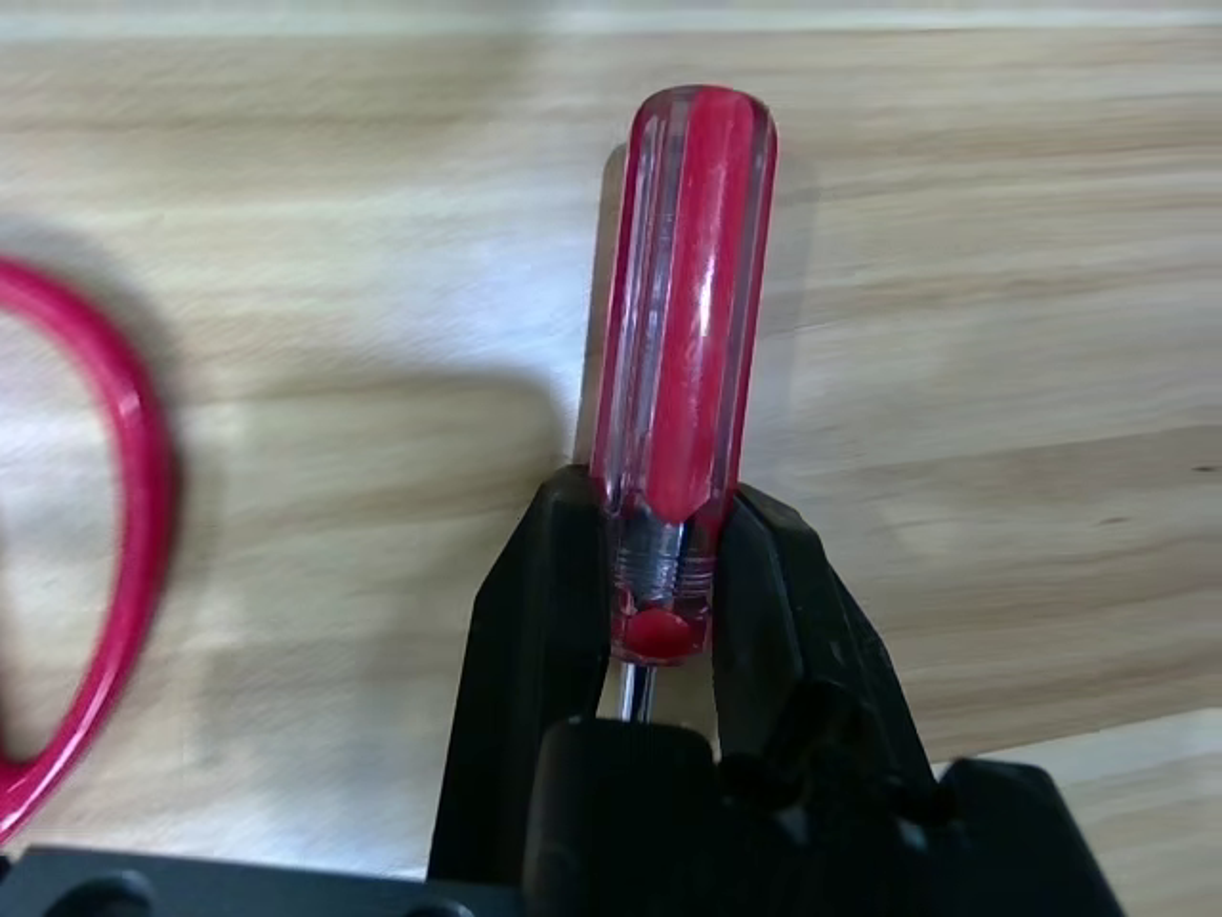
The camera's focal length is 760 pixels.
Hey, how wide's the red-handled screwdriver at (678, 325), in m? Probably around 0.02 meters.
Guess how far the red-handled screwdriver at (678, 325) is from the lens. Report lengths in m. About 0.10 meters.
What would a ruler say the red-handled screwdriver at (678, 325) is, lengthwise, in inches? About 3 inches.
